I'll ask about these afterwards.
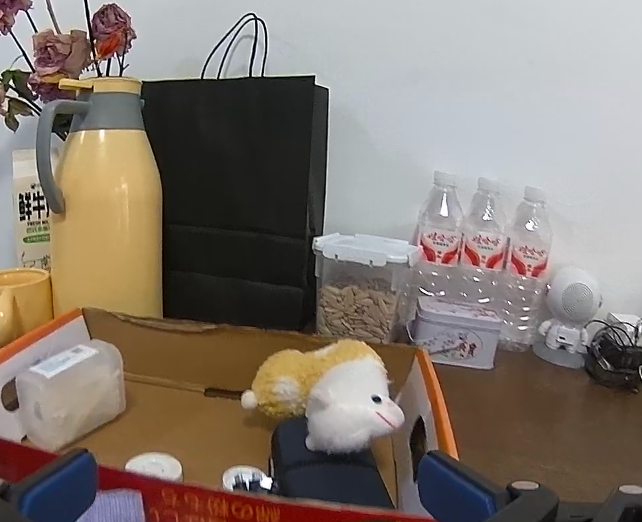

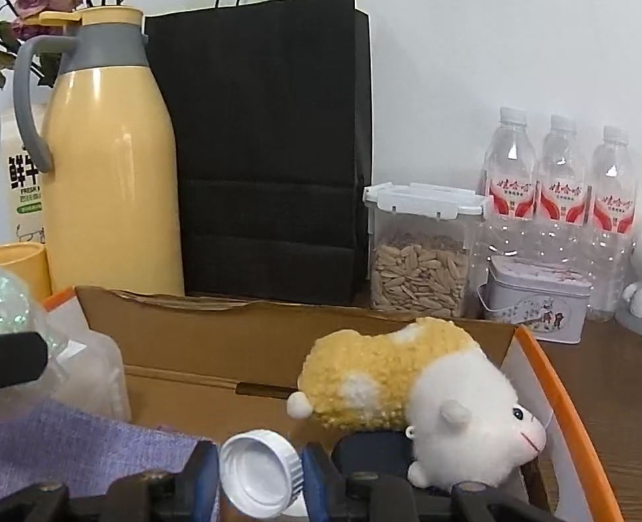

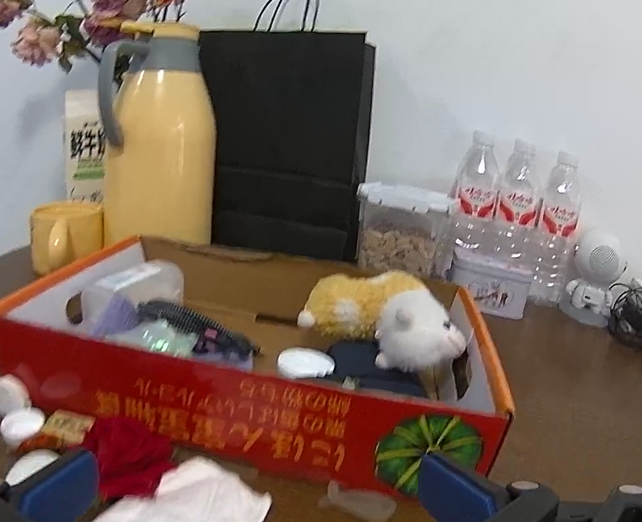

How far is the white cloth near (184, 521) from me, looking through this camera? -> Along the camera's viewing axis, the white cloth near (184, 521) is 20.7 cm out.
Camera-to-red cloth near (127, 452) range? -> In this image, the depth of the red cloth near (127, 452) is roughly 23.0 cm.
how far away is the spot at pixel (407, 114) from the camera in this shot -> The camera sees the spot at pixel (407, 114) at a depth of 69.9 cm.
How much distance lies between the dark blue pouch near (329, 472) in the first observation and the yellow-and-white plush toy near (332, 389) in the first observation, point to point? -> The segment joining the dark blue pouch near (329, 472) in the first observation and the yellow-and-white plush toy near (332, 389) in the first observation has a length of 5.3 cm.
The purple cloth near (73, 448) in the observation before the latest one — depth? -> The scene depth at the purple cloth near (73, 448) in the observation before the latest one is 20.3 cm.
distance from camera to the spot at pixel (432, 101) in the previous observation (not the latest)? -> The camera is separated from the spot at pixel (432, 101) in the previous observation (not the latest) by 55.5 cm.
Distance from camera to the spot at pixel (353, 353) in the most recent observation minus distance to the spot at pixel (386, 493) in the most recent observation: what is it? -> Measured from the camera, the spot at pixel (353, 353) in the most recent observation sits behind the spot at pixel (386, 493) in the most recent observation by 11.8 cm.
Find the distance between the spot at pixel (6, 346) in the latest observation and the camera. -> The camera sees the spot at pixel (6, 346) in the latest observation at a depth of 27.0 cm.
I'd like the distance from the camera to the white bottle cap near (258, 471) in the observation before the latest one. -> The camera sees the white bottle cap near (258, 471) in the observation before the latest one at a depth of 13.7 cm.
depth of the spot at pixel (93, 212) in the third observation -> The spot at pixel (93, 212) in the third observation sits 55.4 cm from the camera.
